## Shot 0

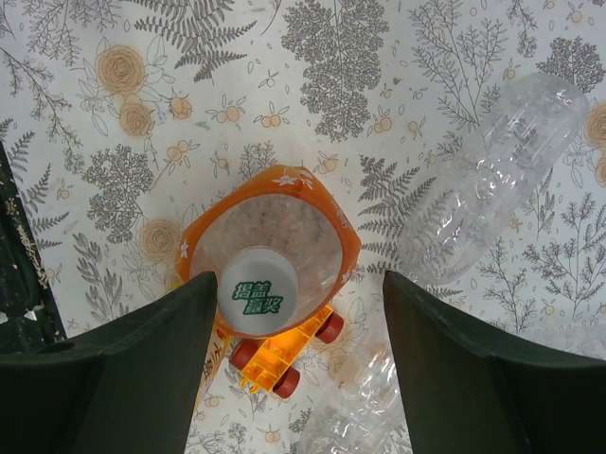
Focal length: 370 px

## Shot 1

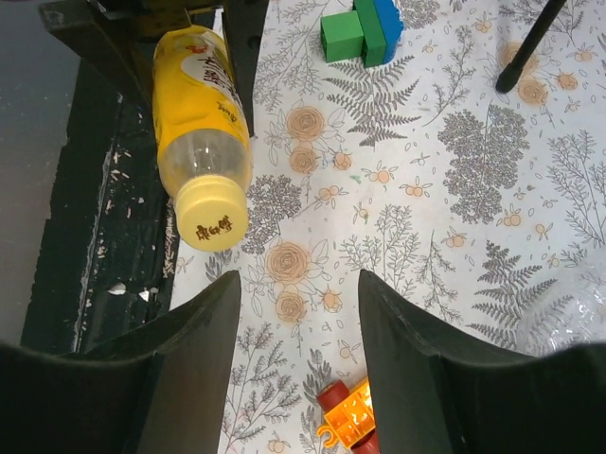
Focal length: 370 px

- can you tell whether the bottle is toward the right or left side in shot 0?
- right
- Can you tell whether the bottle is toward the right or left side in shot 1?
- left
